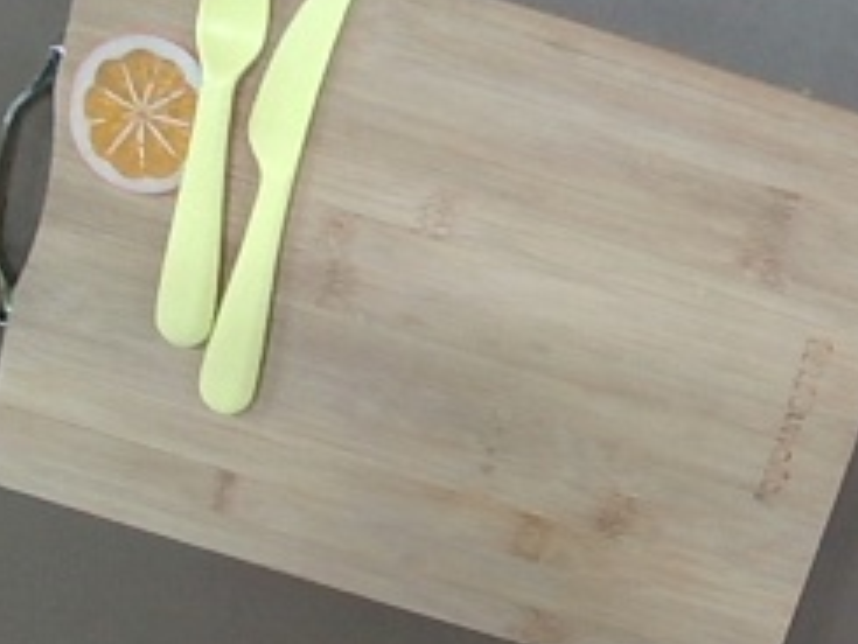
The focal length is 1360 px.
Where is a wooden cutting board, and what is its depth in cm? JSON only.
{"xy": [590, 292], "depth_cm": 51.7}
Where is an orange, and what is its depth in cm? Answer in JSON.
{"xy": [131, 103], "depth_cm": 50.3}
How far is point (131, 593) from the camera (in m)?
0.56
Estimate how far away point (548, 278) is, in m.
0.52
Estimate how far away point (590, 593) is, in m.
0.54
